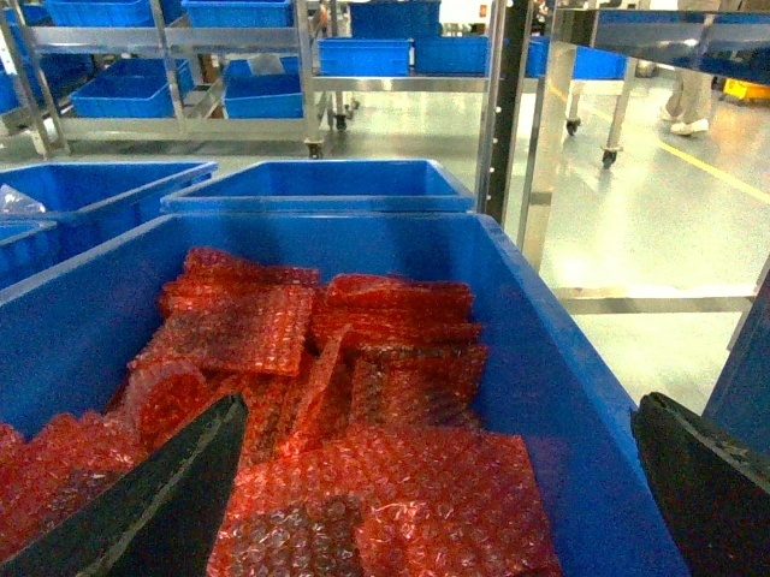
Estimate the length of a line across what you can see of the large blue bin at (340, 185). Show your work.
Real span ≈ 35.0 cm
Edge pixels: (194, 186), (463, 185)
Apparent span = √((463 − 194)² + (186 − 185)²) = 269 px
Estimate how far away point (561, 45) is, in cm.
66.0
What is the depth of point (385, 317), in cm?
43.0
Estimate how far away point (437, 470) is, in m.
0.25
